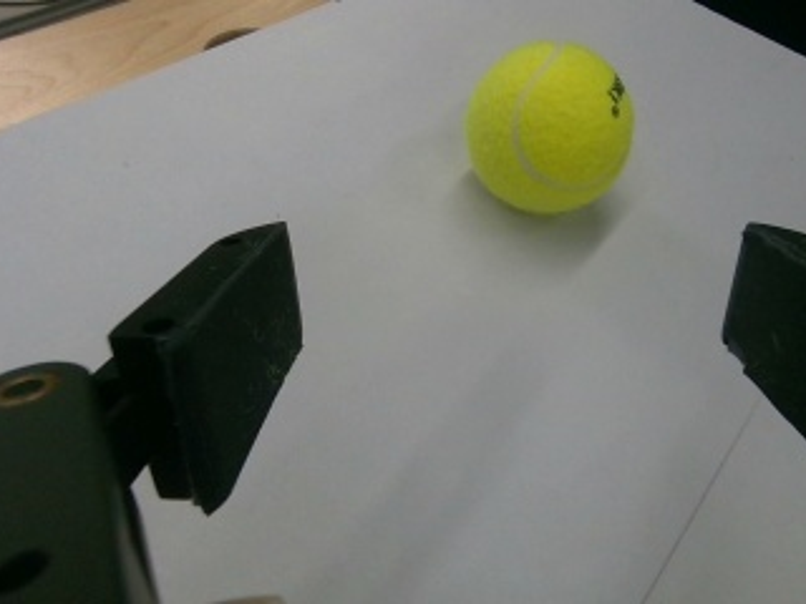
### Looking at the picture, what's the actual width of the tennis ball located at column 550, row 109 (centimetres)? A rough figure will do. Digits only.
6

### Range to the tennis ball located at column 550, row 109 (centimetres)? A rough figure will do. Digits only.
19

